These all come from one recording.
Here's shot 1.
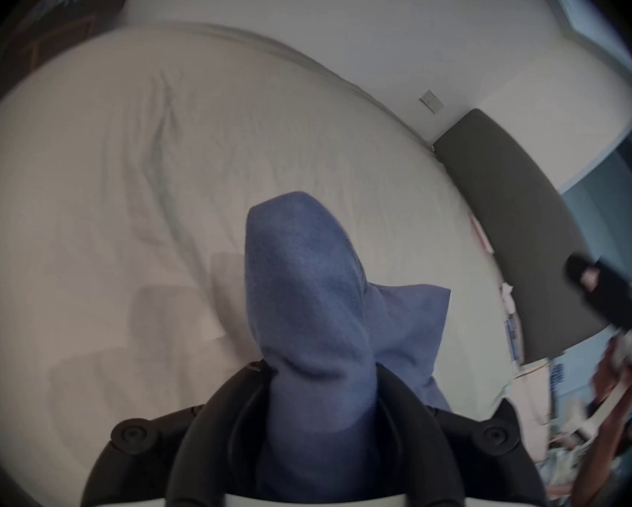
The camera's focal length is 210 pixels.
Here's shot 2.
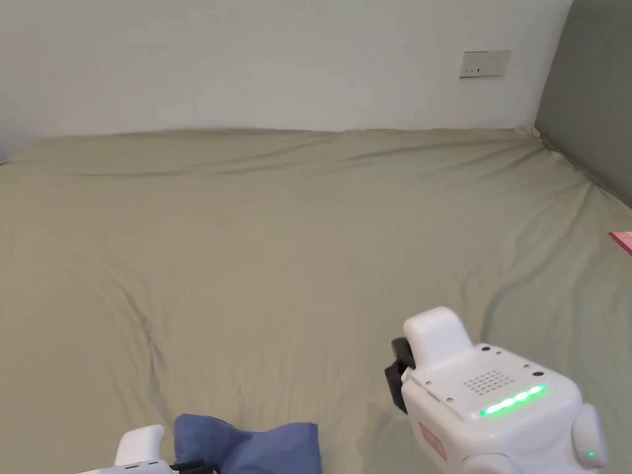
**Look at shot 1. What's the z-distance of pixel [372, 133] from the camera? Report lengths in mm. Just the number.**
508

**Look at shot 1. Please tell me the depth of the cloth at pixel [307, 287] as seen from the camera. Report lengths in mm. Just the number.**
80

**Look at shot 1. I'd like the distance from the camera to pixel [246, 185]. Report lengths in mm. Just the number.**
184

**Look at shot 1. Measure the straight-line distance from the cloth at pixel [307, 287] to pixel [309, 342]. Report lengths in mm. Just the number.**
22

